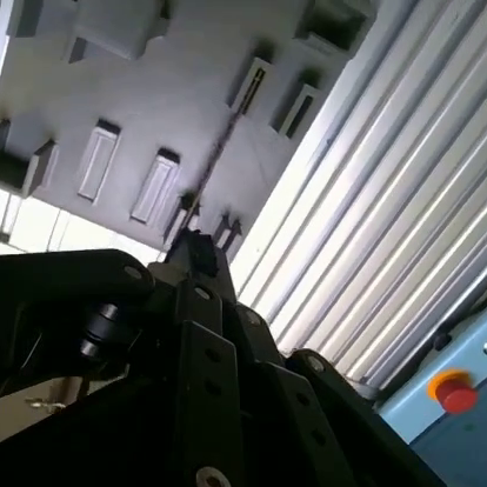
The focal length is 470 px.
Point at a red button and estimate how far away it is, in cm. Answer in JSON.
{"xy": [457, 397], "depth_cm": 37.8}
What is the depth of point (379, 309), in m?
0.409
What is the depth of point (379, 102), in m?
0.324
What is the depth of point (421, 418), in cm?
41.6
